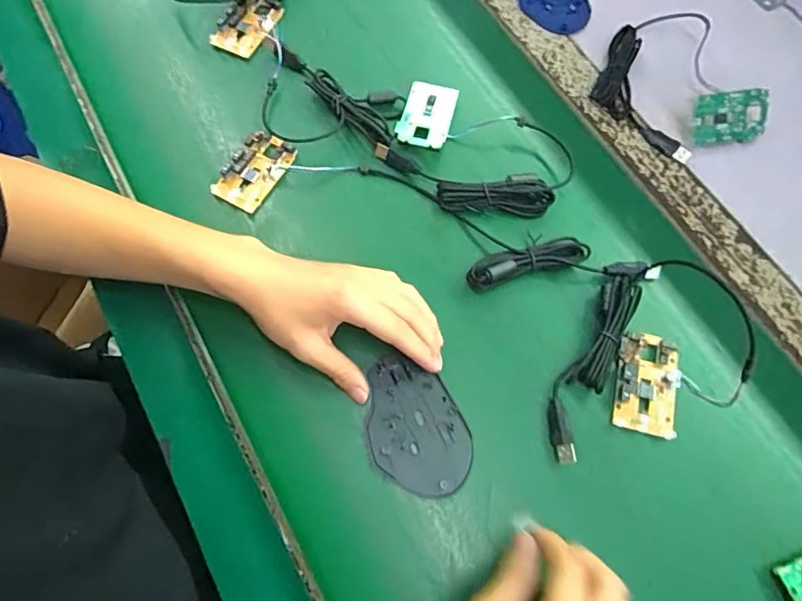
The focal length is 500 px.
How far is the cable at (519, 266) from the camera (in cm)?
42.3
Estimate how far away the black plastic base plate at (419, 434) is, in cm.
38.5
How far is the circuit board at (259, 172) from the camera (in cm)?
45.4
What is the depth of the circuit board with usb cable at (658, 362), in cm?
40.1
